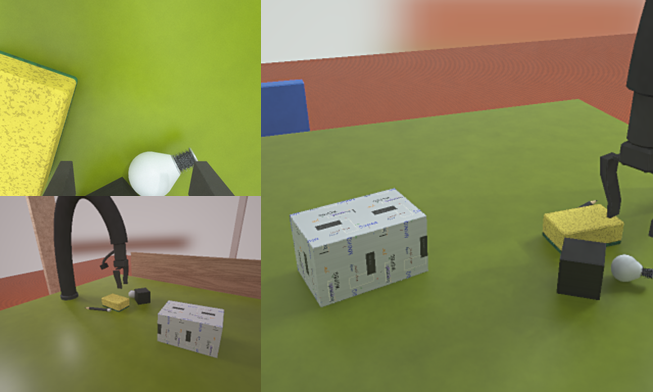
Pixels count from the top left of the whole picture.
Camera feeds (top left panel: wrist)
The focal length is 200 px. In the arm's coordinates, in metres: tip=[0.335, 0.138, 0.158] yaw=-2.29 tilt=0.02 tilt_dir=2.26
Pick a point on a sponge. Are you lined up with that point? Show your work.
Sponge: pixel (9, 125)
Spot straight below the gripper: (125, 121)
Offset right in the picture ≈ -0.077 m
Offset up in the picture ≈ 0.019 m, after correcting for the viewing angle (in raw pixels, the point is below the landing spot)
Picture right, in the arm's axes = (cos(yaw), sin(yaw)) = (cos(-2.29), sin(-2.29)) = (-0.659, -0.752)
Picture up, in the arm's axes = (-sin(yaw), cos(yaw)) = (0.752, -0.659)
Move = offset right × picture right + offset up × picture up = -0.077 × (-0.659, -0.752) + 0.019 × (0.752, -0.659) = (0.065, 0.045) m
Goal = tip + move = (0.335, 0.138) + (0.065, 0.045) = (0.400, 0.183) m
Distance to move = √(0.065² + 0.045²) = 0.079 m
Lined up (within 0.02 m)? 0.079 ≥ 0.02, so no
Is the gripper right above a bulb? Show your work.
Bulb: pixel (158, 172)
Spot straight below the gripper: (125, 121)
Offset right in the picture ≈ 0.024 m
Offset up in the picture ≈ -0.027 m
Picture right, in the arm's axes = (cos(yaw), sin(yaw)) = (cos(-2.29), sin(-2.29)) = (-0.659, -0.752)
Picture up, in the arm's axes = (-sin(yaw), cos(yaw)) = (0.752, -0.659)
Move = offset right × picture right + offset up × picture up = 0.024 × (-0.659, -0.752) + (-0.027) × (0.752, -0.659) = (-0.036, 0.000) m
Goal = tip + move = (0.335, 0.138) + (-0.036, 0.000) = (0.299, 0.138) m
Distance to move = √((-0.036)² + 0.000²) = 0.036 m
Lined up (within 0.02 m)? 0.036 ≥ 0.02, so no
